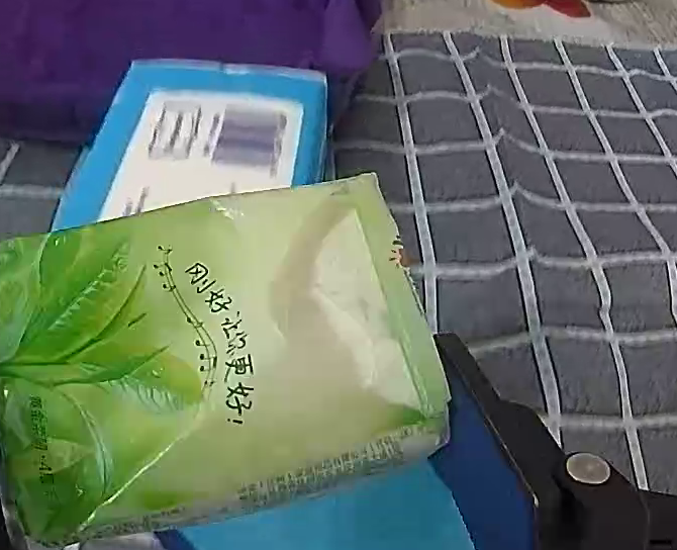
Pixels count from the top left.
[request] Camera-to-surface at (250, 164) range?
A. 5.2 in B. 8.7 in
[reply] B
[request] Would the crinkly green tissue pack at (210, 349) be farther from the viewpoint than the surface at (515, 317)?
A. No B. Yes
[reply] A
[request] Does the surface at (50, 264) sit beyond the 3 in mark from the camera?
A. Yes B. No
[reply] A
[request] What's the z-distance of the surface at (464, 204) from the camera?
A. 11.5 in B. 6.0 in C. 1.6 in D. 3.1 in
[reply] A
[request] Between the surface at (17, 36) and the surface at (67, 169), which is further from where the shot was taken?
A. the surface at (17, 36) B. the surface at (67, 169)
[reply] A
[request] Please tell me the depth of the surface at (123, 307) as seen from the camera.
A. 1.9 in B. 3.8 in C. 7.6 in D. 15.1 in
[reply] B
